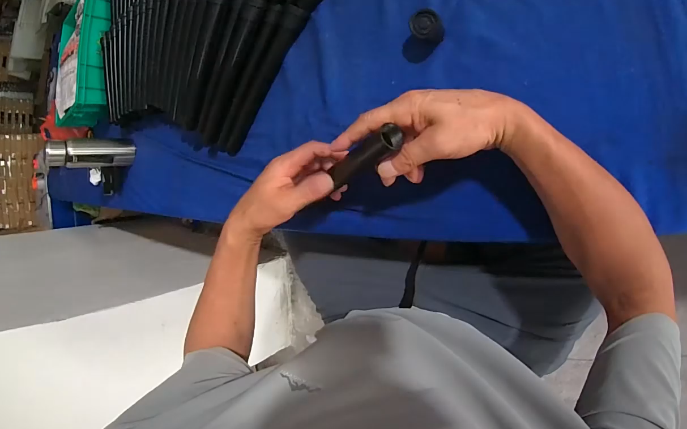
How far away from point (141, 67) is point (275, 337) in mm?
1139

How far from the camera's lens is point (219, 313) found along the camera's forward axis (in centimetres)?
39.8

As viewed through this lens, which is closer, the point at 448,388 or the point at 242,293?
the point at 448,388

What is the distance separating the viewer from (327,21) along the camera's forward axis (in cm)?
41.1

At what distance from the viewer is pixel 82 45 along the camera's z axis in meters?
0.640

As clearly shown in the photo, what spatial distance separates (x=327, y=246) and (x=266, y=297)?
82.6 centimetres

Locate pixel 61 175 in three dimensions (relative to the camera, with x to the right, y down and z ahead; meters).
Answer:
(-1.280, -0.135, 1.191)

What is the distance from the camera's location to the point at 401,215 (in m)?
0.411

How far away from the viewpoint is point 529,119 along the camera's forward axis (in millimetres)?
255

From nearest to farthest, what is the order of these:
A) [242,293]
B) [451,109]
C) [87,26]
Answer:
[451,109] → [242,293] → [87,26]

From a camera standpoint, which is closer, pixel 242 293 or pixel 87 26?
pixel 242 293

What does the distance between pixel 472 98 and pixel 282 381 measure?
0.983ft

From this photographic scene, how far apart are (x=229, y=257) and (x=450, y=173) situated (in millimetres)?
263

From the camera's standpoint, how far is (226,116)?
505mm

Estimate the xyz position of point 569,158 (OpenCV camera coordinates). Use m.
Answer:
(0.192, -0.039, 0.244)

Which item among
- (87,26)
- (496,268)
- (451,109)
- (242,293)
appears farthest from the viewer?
(87,26)

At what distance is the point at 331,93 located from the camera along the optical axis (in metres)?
0.428

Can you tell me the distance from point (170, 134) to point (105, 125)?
1.583 feet

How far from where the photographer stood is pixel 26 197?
277.1cm

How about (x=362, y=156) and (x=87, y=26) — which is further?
(x=87, y=26)

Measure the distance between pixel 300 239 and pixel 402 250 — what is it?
0.190 m

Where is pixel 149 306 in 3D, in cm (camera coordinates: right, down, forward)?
(-51.2, 26.7, 81.1)

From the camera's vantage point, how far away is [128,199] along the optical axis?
80.0 centimetres
